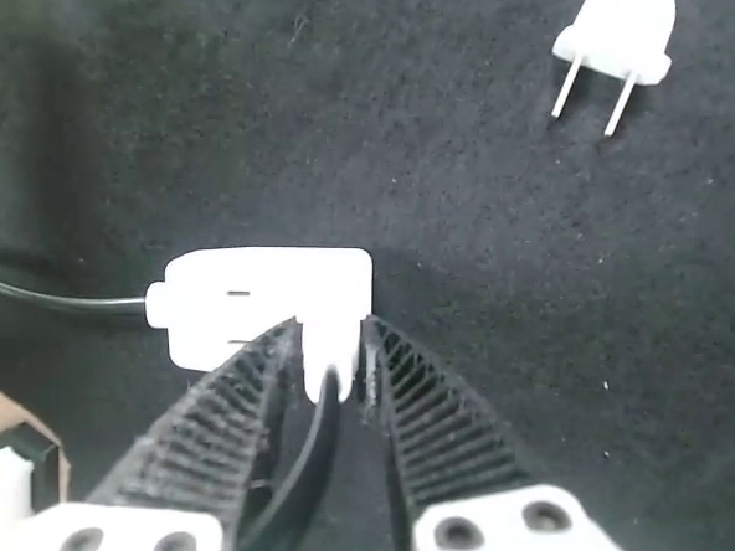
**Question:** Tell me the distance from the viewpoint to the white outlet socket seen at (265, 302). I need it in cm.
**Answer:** 13.5 cm.

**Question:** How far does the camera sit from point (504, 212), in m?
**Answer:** 0.140 m.

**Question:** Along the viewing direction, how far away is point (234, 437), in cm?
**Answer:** 9.4 cm.

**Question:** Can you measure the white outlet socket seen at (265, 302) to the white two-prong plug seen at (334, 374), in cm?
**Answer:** 2.6 cm.

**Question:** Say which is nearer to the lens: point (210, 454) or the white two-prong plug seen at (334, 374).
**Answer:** Point (210, 454).

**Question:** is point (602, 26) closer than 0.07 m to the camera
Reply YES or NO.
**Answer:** NO.

